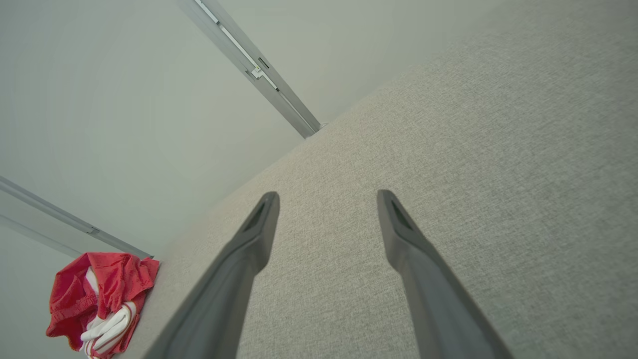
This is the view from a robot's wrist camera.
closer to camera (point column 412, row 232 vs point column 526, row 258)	point column 412, row 232
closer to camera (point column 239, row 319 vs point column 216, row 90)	point column 239, row 319
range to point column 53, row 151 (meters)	0.79
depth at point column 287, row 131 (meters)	0.80
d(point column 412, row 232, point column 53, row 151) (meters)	1.18
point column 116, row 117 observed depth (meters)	0.74
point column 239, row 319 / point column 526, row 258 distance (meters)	0.16
